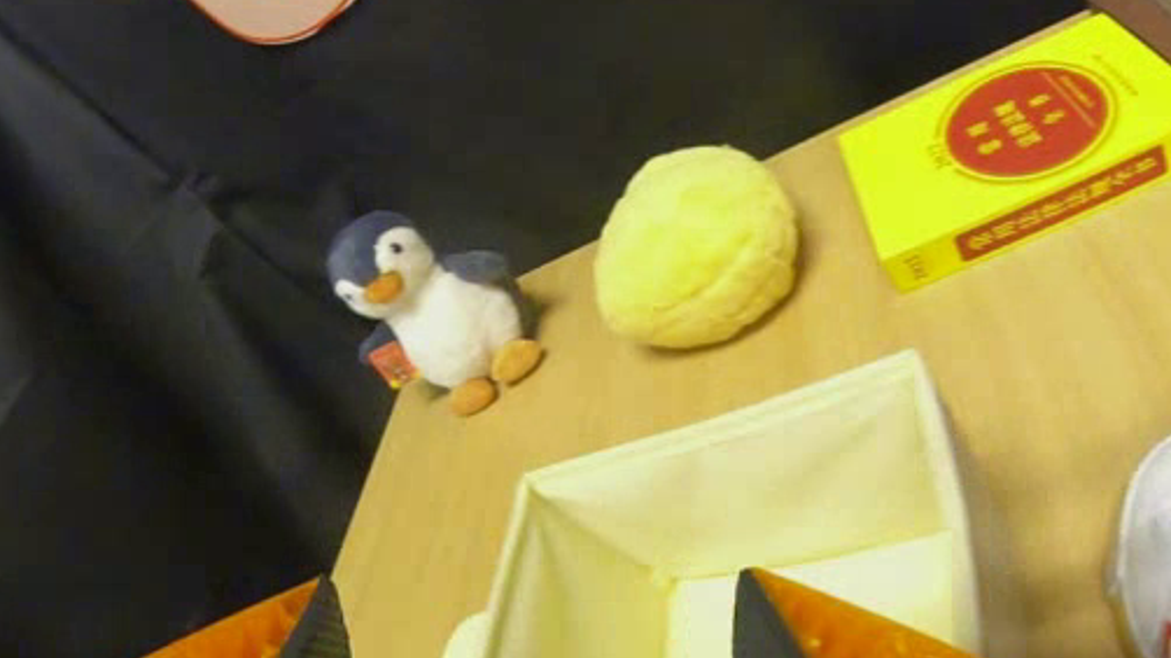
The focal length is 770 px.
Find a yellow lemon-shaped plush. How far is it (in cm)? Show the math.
Pixel: (696, 243)
Edge pixels: (598, 247), (796, 247)
Apparent size = 796 - 598 = 198 px
Actual size ≈ 14.4 cm
Distance = focal length · actual size / apparent size = 770 · 14.4 / 198 = 56.0 cm
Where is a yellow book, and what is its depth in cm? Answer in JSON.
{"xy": [1057, 122], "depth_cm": 43.5}
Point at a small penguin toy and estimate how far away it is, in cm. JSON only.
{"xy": [437, 297], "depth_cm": 69.9}
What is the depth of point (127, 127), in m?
1.01
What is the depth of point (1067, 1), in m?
0.58
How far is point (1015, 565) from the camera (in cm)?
29.5
